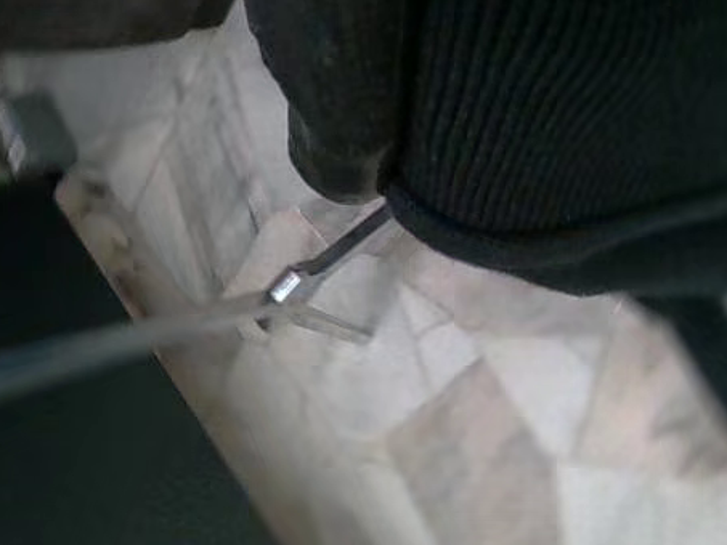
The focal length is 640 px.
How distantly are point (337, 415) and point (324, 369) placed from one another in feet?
0.251

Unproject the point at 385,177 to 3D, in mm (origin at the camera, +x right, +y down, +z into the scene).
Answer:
(3, -11, 74)

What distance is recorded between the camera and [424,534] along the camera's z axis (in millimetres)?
965

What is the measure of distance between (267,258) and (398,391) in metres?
0.309

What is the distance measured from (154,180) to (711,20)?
121.1cm

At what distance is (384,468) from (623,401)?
1.252ft

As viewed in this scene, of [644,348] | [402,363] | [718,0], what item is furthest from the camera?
[402,363]

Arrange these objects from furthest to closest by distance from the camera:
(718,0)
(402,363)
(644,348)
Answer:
(402,363)
(644,348)
(718,0)

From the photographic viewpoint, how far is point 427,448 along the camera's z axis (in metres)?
0.931

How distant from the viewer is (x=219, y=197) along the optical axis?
109.0 centimetres

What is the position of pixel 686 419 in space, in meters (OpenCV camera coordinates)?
(0.366, 0.166, 0.730)

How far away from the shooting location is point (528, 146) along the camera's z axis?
6.2cm

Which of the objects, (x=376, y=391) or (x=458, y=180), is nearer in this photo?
(x=458, y=180)

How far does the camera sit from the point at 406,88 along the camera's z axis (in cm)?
6.2

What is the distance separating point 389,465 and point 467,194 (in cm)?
95.7

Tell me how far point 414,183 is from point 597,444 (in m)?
0.808

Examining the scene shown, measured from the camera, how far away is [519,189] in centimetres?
6.6

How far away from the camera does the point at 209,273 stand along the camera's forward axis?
1142 mm

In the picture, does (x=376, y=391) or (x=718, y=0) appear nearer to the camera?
(x=718, y=0)

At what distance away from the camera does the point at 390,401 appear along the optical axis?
37.46 inches

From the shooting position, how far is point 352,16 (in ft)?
0.194

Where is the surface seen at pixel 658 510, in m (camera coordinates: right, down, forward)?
(0.351, 0.283, 0.769)

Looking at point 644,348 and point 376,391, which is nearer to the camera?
point 644,348
